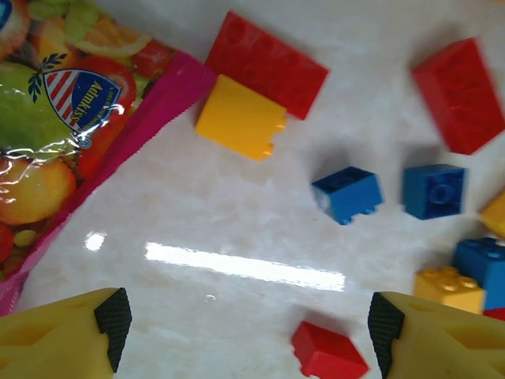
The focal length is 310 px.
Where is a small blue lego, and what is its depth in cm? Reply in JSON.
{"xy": [346, 193], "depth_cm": 18.0}
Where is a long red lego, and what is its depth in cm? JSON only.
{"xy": [248, 54], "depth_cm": 16.2}
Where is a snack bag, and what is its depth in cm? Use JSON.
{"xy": [90, 87], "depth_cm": 14.0}
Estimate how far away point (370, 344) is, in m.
0.25
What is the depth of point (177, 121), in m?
0.18
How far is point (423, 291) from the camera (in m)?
0.23
